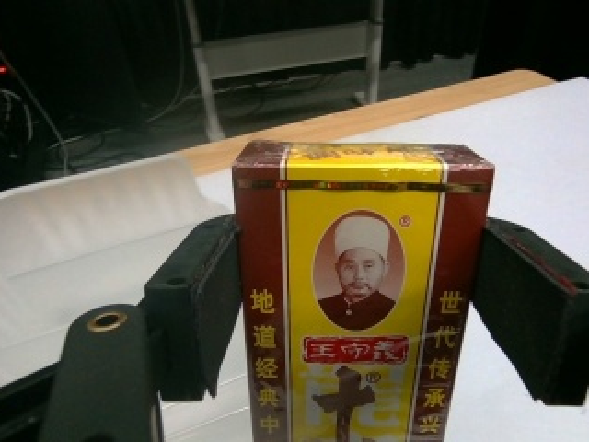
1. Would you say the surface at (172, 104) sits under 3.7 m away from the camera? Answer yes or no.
yes
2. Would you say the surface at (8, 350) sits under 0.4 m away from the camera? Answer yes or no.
yes
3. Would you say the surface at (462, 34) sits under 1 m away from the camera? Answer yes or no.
no
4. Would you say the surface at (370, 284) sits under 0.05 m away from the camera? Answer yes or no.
no
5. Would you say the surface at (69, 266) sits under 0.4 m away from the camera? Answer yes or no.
yes
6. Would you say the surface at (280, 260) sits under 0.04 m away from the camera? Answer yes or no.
no
